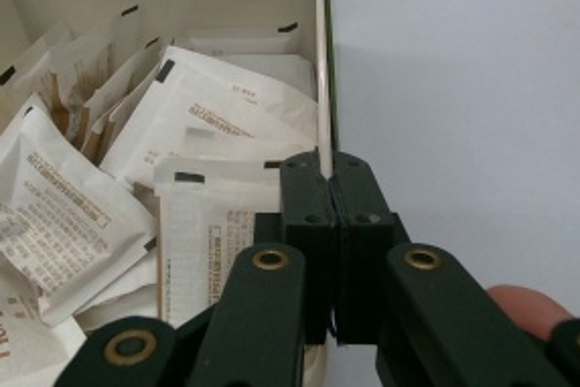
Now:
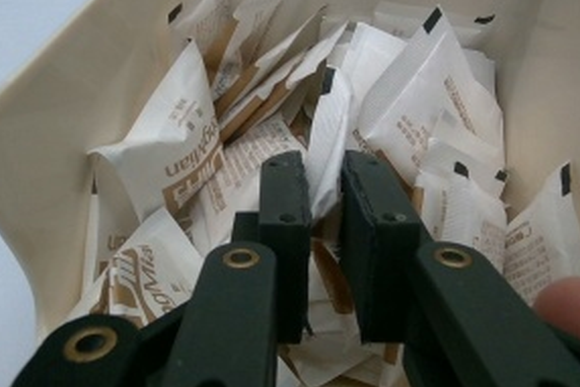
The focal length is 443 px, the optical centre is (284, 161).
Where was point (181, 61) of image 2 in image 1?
[19, 115]
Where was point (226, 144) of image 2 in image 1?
hidden
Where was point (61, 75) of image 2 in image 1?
out of view
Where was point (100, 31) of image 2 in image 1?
out of view
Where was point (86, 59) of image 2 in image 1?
out of view
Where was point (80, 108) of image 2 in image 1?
out of view
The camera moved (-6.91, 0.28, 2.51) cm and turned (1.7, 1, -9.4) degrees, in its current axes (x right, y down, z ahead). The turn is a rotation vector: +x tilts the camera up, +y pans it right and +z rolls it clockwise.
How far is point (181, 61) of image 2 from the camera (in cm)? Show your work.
Same point in image 1: (19, 115)
Lens distortion: small
Corrected for the turn = (19, 115) rotated by (-1.7, -1, 9.4) degrees = (20, 84)
Shift in x = 20 - 181 = -161 px
Pixels from centre = 20 - 284 = -264 px
Depth = (focal length · move right - pixels from centre · move ahead) / shift = (443 · (-6.91) - (-264) · 2.51) / (-161) = (-3061.13 - (-662.64)) / (-161) = -2398.49 / (-161) = 14.9 cm
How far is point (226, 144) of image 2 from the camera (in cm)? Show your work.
Same point in image 1: hidden, so can't triangulate
Depth ≈ 16.9 cm
